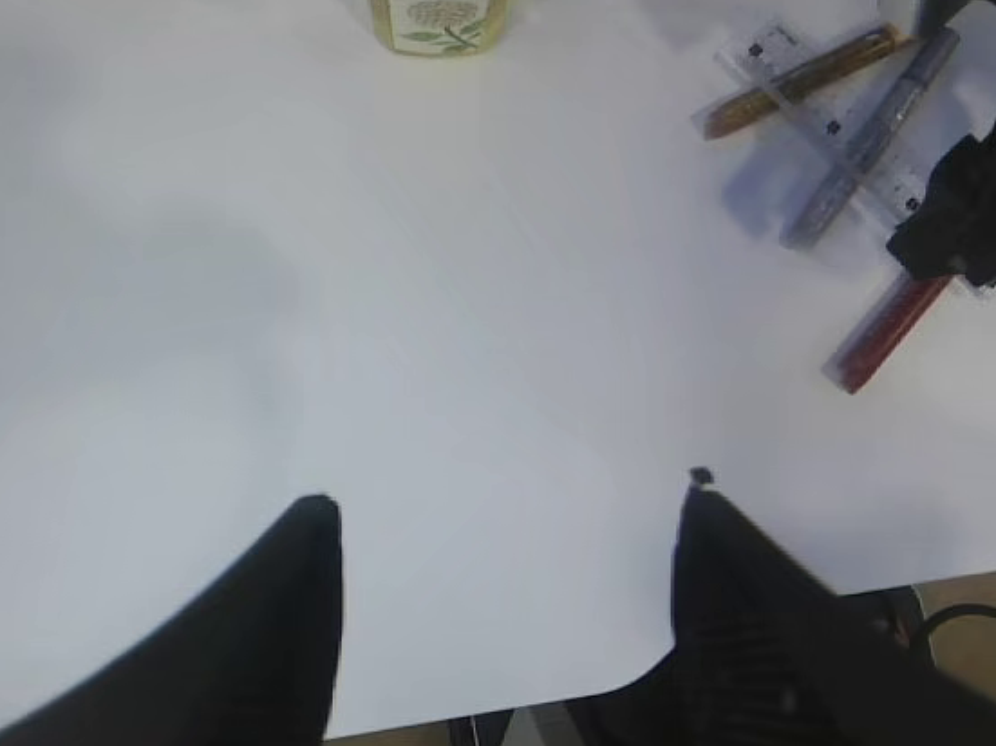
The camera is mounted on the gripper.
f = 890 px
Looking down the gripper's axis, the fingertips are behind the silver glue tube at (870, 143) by 31.9 centimetres.
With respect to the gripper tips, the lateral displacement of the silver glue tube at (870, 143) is 17.2 centimetres to the right.
